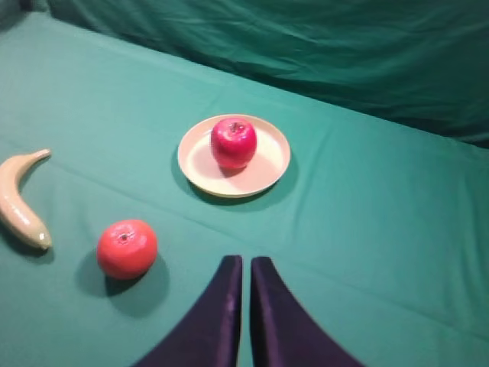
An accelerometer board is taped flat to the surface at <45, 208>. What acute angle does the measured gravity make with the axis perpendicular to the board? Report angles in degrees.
0°

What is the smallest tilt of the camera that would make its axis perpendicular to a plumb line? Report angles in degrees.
50°

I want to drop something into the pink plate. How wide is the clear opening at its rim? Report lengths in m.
0.18m

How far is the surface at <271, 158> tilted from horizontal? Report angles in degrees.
9°

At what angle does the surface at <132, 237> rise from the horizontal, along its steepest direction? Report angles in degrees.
13°

